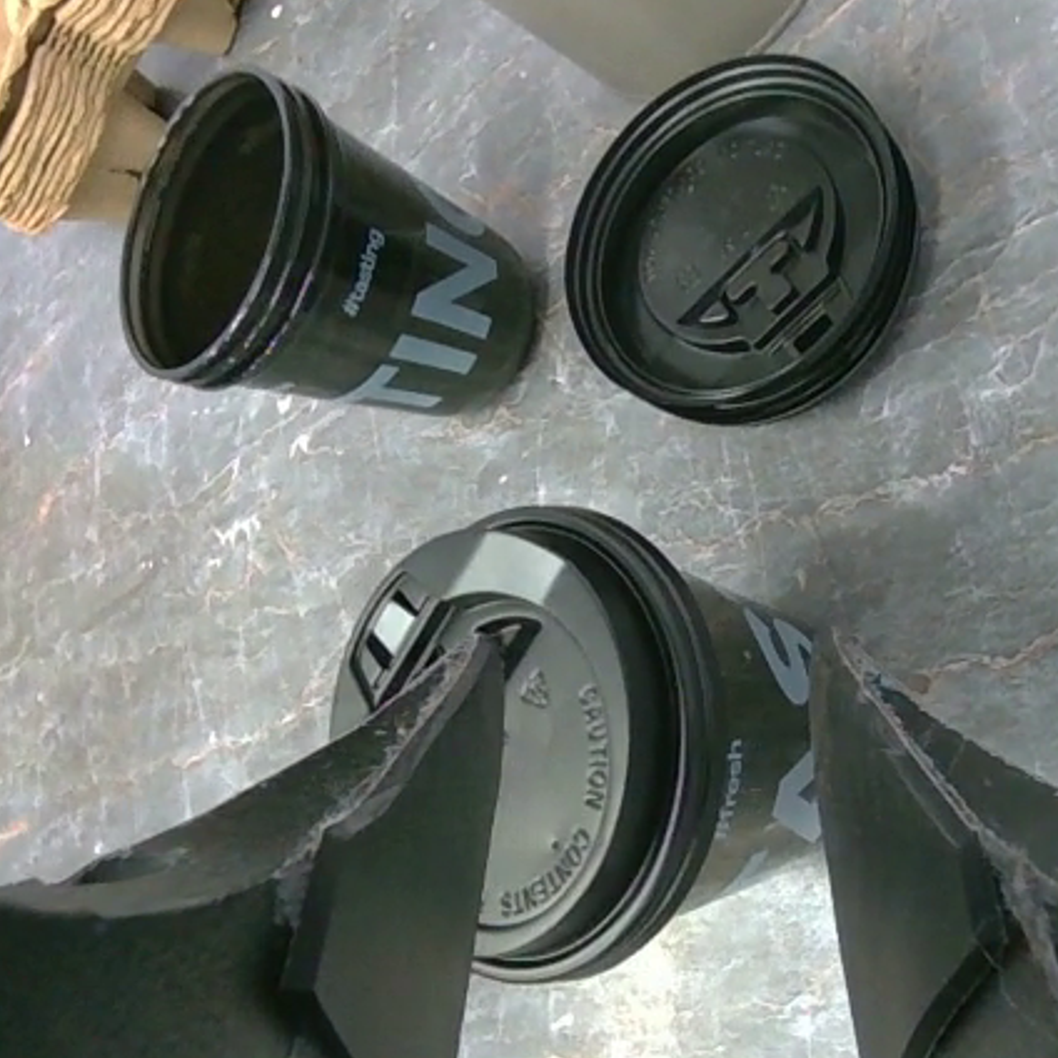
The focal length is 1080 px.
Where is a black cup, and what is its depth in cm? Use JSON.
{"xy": [315, 280], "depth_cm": 28.0}
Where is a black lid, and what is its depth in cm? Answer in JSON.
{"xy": [747, 213], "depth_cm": 28.0}
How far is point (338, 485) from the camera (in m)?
0.417
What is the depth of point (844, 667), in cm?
12.9
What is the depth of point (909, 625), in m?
0.261
